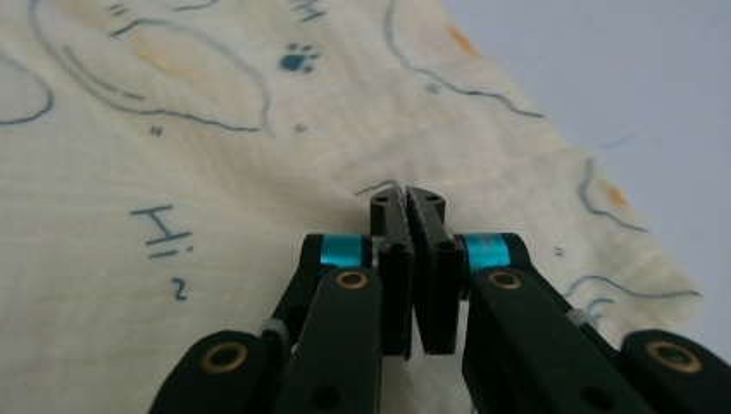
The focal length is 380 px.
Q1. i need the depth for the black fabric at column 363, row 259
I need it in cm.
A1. Not in this picture.

